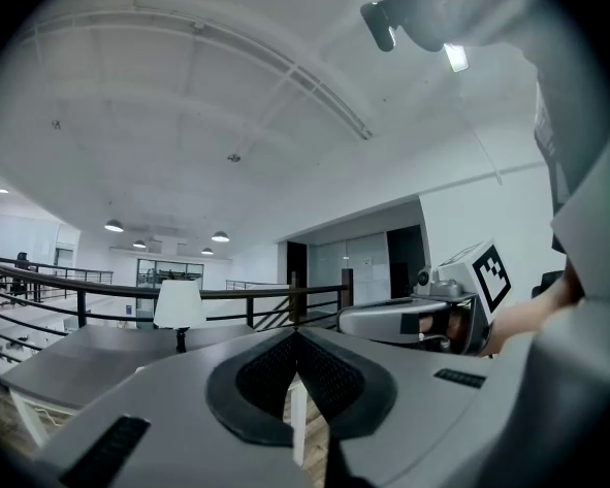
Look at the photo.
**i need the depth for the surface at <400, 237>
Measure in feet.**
12.6 ft

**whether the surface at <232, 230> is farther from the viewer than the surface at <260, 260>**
Yes

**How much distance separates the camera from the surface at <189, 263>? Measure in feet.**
18.6 ft

